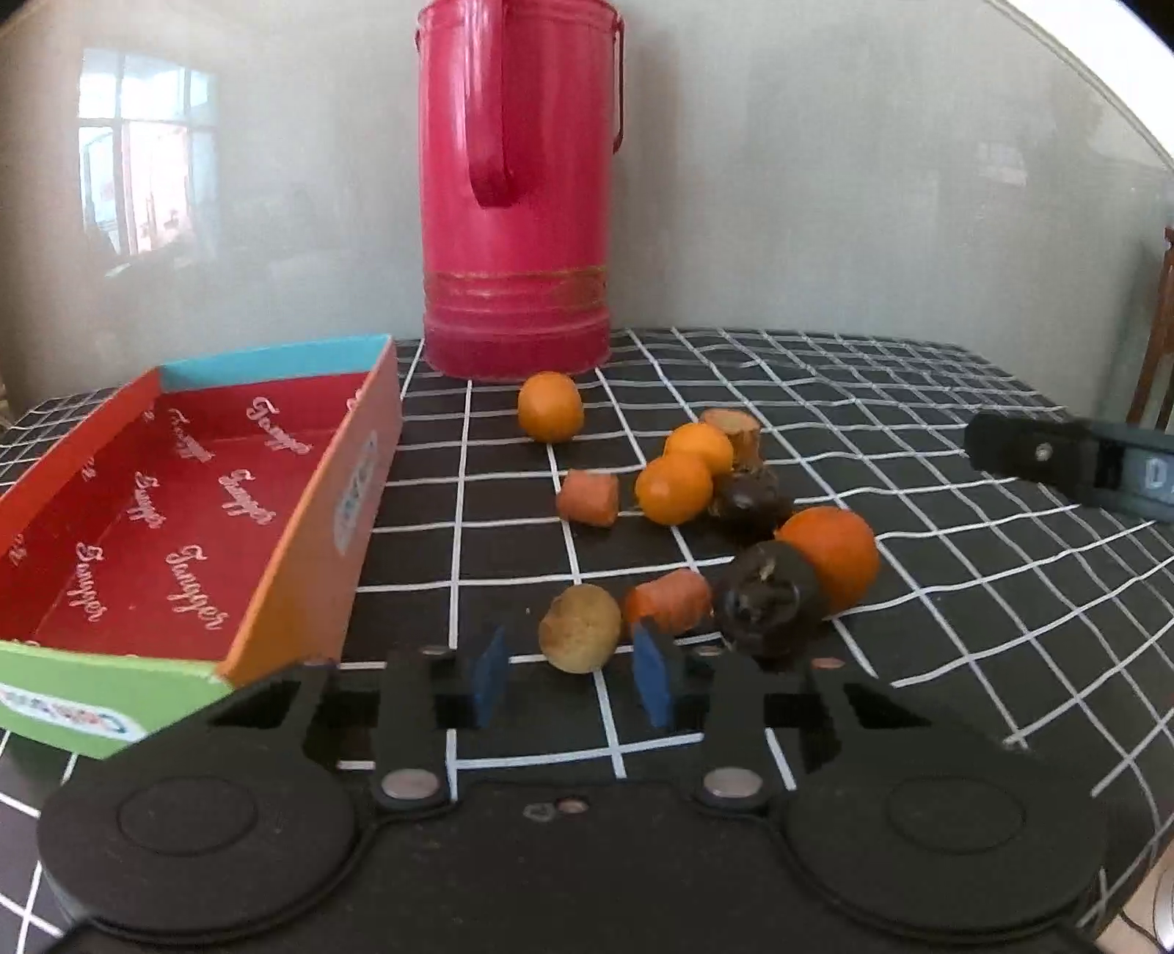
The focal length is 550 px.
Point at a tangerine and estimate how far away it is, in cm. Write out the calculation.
Position in the image: (548, 398)
Opposite edges: (550, 372), (550, 442)
Size in the image = 442 - 372 = 70 px
True size ≈ 3.7 cm
Depth = focal length × true size / size in the image = 550 × 3.7 / 70 = 29.1 cm
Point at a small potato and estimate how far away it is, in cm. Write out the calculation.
Position in the image: (580, 627)
Opposite edges: (558, 668), (605, 590)
Size in the image = √((605 - 558)² + (668 - 590)²) = 91 px
True size ≈ 2.7 cm
Depth = focal length × true size / size in the image = 550 × 2.7 / 91 = 16.3 cm
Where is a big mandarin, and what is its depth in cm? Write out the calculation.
Position in the image: (674, 488)
Opposite edges: (638, 501), (711, 476)
Size in the image = √((711 - 638)² + (501 - 476)²) = 77 px
True size ≈ 3.3 cm
Depth = focal length × true size / size in the image = 550 × 3.3 / 77 = 23.6 cm
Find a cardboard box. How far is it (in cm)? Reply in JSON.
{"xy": [185, 548], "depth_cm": 20.4}
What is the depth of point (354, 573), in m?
0.192
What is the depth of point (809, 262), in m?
0.501
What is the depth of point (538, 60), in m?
0.260
